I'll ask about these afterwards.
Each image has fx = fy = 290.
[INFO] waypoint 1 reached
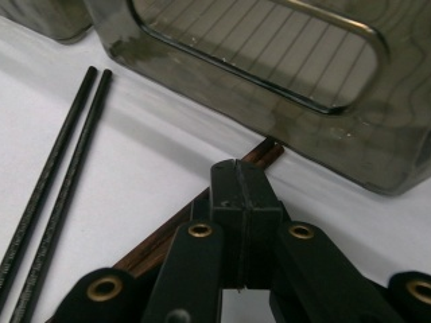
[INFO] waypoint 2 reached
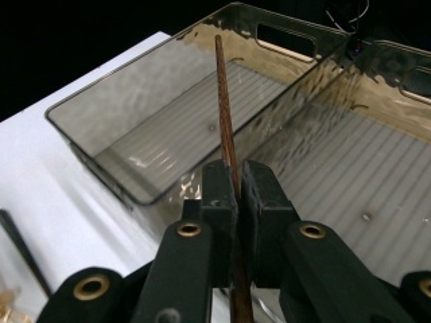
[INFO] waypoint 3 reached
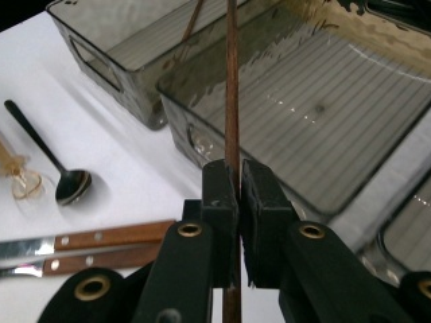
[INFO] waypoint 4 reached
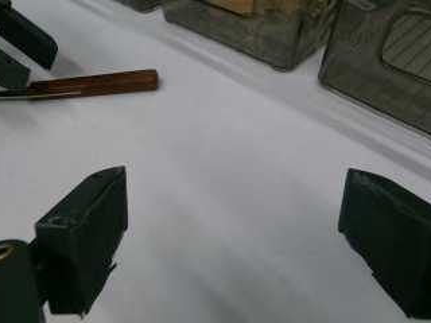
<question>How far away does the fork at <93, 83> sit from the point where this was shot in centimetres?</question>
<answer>21.1 centimetres</answer>
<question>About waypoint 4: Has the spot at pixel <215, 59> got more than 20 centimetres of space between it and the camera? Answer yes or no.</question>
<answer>Yes</answer>
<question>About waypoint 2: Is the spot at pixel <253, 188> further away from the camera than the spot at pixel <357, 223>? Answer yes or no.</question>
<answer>No</answer>
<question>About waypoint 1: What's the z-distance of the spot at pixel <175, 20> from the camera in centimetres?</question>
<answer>9.9 centimetres</answer>
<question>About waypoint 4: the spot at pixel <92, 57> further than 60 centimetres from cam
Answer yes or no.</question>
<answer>No</answer>
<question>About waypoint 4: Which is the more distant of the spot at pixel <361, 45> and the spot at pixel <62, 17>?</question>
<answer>The spot at pixel <62, 17></answer>
